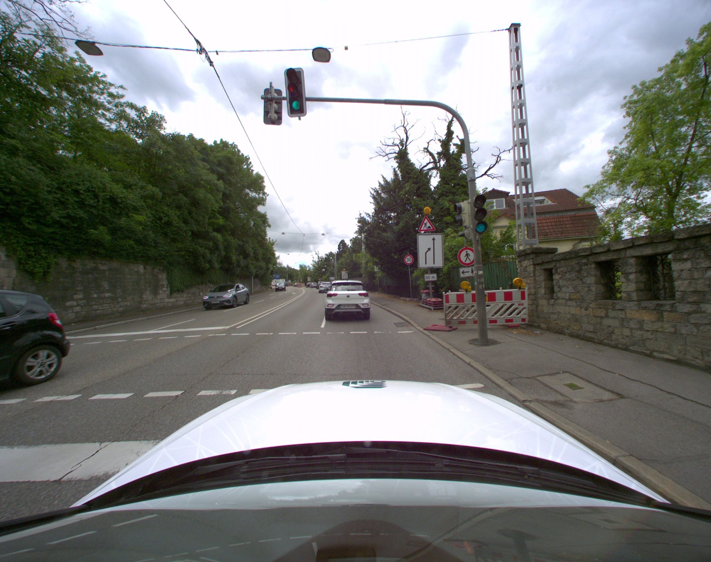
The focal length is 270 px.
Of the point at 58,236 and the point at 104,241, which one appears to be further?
the point at 104,241

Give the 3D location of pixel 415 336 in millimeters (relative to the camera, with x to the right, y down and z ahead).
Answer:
(1473, 1501, 7154)

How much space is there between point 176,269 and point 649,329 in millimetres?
22427

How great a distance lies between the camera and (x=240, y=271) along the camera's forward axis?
30483mm

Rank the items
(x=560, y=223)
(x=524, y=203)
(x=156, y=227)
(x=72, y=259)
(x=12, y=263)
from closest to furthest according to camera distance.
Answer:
(x=524, y=203) → (x=12, y=263) → (x=72, y=259) → (x=156, y=227) → (x=560, y=223)

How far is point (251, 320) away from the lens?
10337 mm

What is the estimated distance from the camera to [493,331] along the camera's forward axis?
670 centimetres

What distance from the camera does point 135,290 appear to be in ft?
48.6

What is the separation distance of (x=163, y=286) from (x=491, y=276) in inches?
753

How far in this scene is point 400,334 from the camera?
750 cm

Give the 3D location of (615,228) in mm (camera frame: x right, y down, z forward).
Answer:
(11188, -2175, 11650)

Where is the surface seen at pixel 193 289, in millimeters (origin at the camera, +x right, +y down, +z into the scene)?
(-13078, 751, 20845)

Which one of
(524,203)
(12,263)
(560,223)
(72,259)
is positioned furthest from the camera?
(560,223)

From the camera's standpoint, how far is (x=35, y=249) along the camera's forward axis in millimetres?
9707

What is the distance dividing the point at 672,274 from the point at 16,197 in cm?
1727

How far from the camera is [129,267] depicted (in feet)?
48.1

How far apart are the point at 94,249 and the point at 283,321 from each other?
32.2 ft

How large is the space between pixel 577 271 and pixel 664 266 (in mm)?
1575

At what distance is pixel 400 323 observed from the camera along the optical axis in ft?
30.4

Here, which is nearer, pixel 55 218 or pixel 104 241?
pixel 55 218

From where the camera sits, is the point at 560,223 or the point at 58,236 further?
the point at 560,223

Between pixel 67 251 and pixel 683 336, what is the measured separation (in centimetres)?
1867

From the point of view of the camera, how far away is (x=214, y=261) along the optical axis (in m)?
21.9
